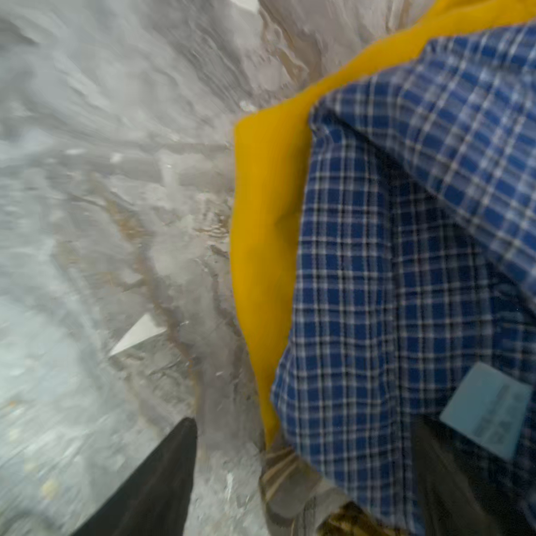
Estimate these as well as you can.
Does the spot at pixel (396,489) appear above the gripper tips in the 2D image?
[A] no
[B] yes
[A]

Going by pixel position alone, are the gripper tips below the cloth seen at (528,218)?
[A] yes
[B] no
[A]

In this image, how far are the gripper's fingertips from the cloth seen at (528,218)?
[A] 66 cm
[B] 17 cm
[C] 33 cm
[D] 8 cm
[D]

